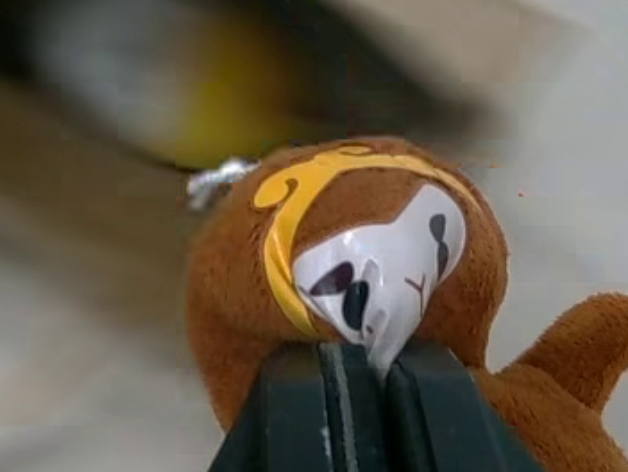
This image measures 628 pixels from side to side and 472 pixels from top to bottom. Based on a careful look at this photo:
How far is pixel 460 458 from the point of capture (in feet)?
0.213

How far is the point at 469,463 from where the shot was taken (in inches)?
2.54

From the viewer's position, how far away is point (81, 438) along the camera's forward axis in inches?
8.35

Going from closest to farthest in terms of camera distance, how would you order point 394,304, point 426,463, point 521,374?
point 426,463, point 394,304, point 521,374

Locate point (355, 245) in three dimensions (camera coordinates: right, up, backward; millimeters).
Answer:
(5, -1, -93)

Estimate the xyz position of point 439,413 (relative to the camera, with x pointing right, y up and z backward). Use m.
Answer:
(0.012, -0.018, -0.070)

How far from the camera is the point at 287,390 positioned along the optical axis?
7.4cm

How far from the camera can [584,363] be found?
13.8cm

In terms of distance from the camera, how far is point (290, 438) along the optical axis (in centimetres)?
6.7

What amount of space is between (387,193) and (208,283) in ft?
0.097

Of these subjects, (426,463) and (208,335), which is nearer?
(426,463)

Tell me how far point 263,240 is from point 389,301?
0.020 m

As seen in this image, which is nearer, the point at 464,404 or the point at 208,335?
the point at 464,404

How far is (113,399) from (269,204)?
14.4 cm

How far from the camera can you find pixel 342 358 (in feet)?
0.265

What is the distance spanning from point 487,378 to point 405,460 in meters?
0.053

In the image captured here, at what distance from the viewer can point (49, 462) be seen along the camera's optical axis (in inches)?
8.11

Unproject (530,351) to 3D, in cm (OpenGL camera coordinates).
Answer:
(4.3, -2.3, -14.0)

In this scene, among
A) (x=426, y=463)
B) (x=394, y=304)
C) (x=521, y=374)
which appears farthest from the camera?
(x=521, y=374)

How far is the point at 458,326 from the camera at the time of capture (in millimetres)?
107
